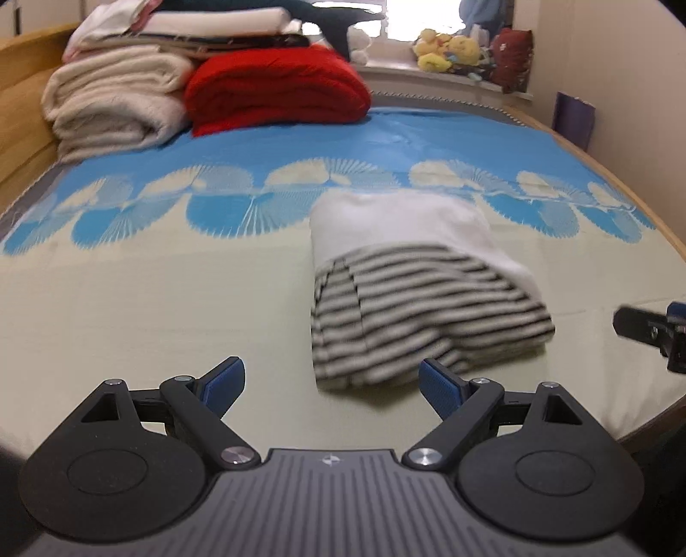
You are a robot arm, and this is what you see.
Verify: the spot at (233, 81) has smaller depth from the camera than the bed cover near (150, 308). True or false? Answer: false
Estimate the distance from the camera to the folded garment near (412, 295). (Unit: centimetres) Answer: 32.0 cm
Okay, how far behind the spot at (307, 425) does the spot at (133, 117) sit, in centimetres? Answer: 45.9 cm
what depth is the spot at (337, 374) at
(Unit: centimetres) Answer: 29.8 cm
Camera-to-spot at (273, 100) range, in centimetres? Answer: 82.9 cm
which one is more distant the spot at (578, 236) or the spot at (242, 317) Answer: the spot at (578, 236)
